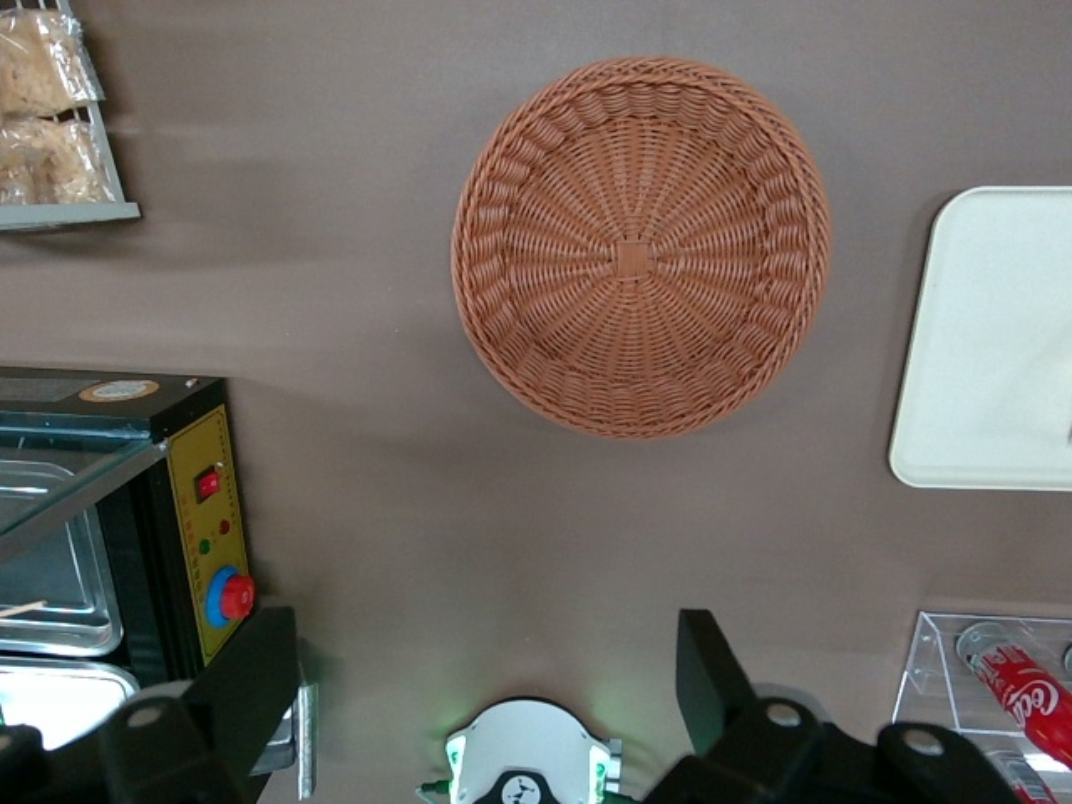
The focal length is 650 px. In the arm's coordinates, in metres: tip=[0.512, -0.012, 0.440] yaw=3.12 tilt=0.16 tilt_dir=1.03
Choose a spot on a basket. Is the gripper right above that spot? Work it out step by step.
Basket: pixel (642, 226)
Going straight down, the gripper lands at: (563, 321)
Error right in the picture: about 0.065 m
Error up in the picture: about 0.080 m
Picture right, in the arm's axes = (cos(yaw), sin(yaw)) = (cos(3.12), sin(3.12)) = (-1.000, 0.022)
Picture up, in the arm's axes = (-sin(yaw), cos(yaw)) = (-0.022, -1.000)
Move = error right * picture right + error up * picture up = 0.065 * (-1.000, 0.022) + 0.080 * (-0.022, -1.000) = (-0.067, -0.079) m
Target = tip + move = (0.512, -0.012) + (-0.067, -0.079) = (0.445, -0.091) m
Length of the move = sqrt((-0.067)^2 + (-0.079)^2) = 0.104 m
Lined up (within 0.02 m)? 0.104 >= 0.02, so no
